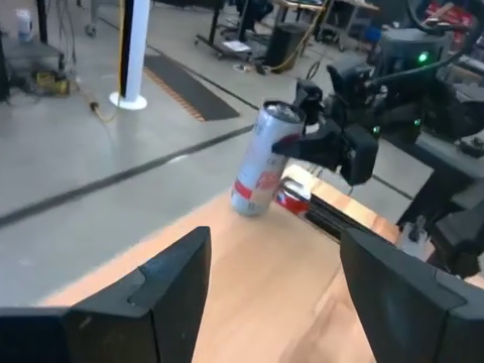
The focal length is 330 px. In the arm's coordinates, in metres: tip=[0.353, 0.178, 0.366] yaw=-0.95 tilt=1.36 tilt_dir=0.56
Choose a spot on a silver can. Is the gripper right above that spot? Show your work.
Silver can: at (280, 117)
Where the gripper would land: below the image
Offset right in the image ≈ 0.045 m
Offset up in the image ≈ 0.283 m
Image right, in the arm's axes = (cos(yaw), sin(yaw)) = (cos(-0.95), sin(-0.95)) = (0.582, -0.813)
Image up, in the arm's axes = (-sin(yaw), cos(yaw)) = (0.813, 0.582)
Move = offset right * image right + offset up * image up = 0.045 * (0.582, -0.813) + 0.283 * (0.813, 0.582) = (0.256, 0.128) m
Target = tip + move = (0.353, 0.178) + (0.256, 0.128) = (0.609, 0.306) m
Length of the move = sqrt(0.256^2 + 0.128^2) = 0.286 m
Lined up (within 0.02 m)? 0.286 >= 0.02, so no
